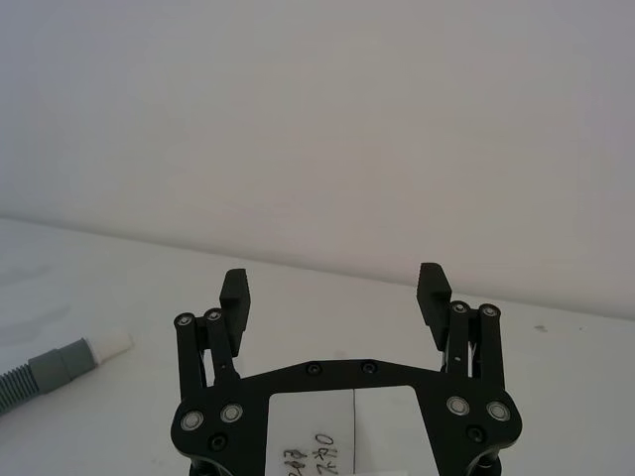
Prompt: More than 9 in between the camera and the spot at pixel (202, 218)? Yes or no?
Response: Yes.

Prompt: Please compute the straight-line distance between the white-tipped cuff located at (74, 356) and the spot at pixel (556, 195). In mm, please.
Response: 394 mm.

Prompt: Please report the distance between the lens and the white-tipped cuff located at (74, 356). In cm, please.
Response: 27.6 cm.

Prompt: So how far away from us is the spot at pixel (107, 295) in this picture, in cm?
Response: 34.9 cm.

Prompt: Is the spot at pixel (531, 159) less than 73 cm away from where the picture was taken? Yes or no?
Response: Yes.

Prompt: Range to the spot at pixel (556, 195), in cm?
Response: 32.3 cm.

